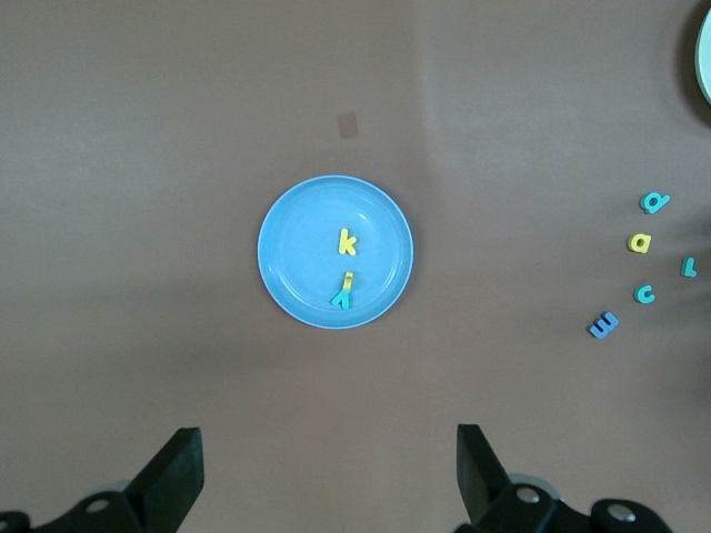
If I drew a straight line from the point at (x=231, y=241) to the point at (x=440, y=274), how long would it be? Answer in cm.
28.2

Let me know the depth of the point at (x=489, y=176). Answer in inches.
22.1

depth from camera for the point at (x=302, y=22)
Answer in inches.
20.7

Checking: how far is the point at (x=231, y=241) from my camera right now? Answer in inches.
22.4

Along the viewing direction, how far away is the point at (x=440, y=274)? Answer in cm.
58.0

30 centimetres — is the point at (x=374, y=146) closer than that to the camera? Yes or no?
no

